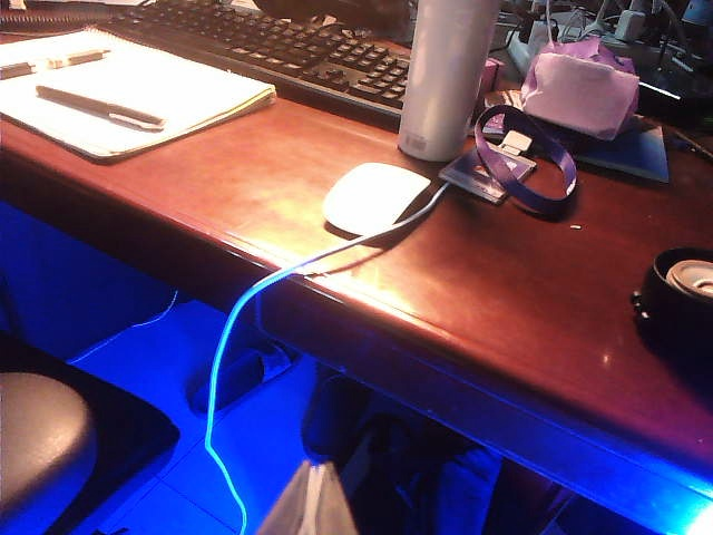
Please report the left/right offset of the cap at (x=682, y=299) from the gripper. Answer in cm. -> 18 to the right
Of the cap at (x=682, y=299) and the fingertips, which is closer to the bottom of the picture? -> the fingertips
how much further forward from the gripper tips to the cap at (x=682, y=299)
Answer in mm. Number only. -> 175
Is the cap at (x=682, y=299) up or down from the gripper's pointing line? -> down
